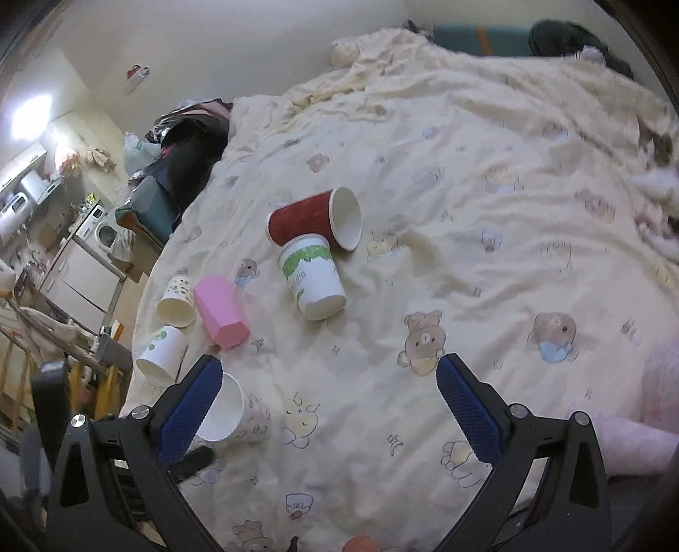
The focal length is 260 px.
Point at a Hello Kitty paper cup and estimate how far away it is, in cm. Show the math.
Location: (307, 267)
Edge pixels: (297, 237), (325, 318)
Size in pixels = sqrt((325 - 297)**2 + (318 - 237)**2) = 86 px
True size ~ 10.0 cm
Distance from the camera = focal length * true size / size in pixels = 260 * 10.0 / 86 = 30.2 cm
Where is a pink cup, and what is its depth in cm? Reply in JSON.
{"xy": [220, 311], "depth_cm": 32.6}
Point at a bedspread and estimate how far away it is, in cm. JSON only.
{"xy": [500, 250], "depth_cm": 25.0}
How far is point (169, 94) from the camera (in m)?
1.090
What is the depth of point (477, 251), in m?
0.264
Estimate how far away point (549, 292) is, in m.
0.193
